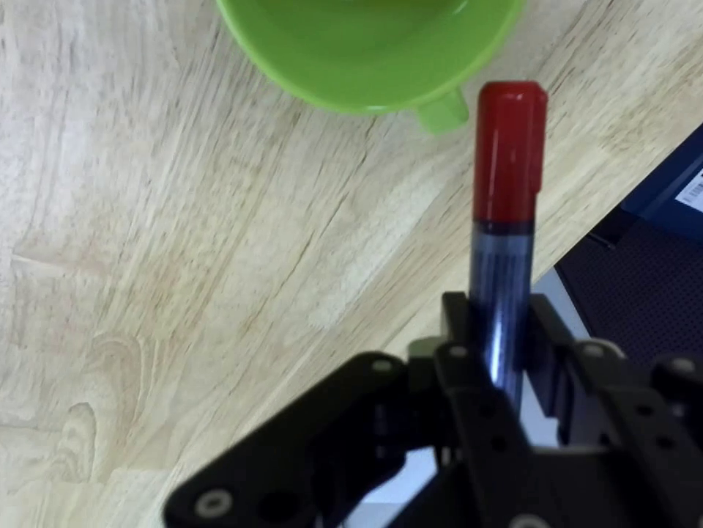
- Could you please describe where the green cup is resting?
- The green cup is on the wooden table.
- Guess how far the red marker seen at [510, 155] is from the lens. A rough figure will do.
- The distance between the lens and the red marker seen at [510, 155] is 0.14 m.
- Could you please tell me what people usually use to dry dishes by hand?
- A dish towel
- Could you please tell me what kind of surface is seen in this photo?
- A light wooden tabletop
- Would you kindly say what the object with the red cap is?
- A marker pen
